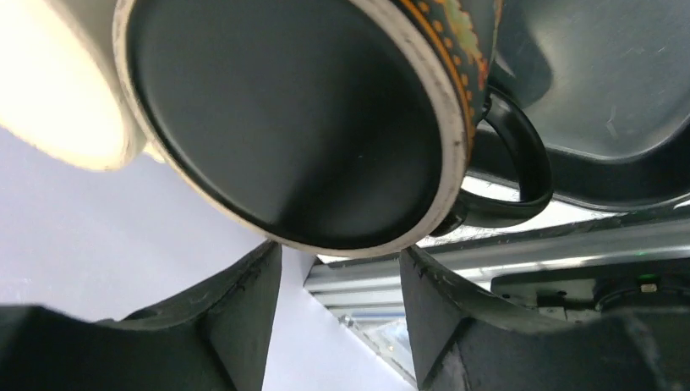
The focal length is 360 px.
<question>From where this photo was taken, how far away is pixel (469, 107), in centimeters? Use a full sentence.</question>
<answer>The camera is separated from pixel (469, 107) by 7.9 centimeters.</answer>
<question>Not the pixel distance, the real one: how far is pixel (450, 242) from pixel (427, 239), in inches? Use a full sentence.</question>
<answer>The actual distance between pixel (450, 242) and pixel (427, 239) is close to 0.7 inches.</answer>
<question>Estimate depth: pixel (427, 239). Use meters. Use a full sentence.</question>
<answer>The estimated depth of pixel (427, 239) from the camera is 0.297 meters.</answer>
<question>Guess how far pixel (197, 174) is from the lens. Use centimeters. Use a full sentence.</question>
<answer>Pixel (197, 174) is at a depth of 12.7 centimeters.</answer>
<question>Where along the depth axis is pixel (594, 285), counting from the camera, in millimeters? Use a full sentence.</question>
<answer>Measured from the camera, pixel (594, 285) is 246 millimeters away.</answer>
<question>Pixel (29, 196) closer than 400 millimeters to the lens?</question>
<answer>yes</answer>
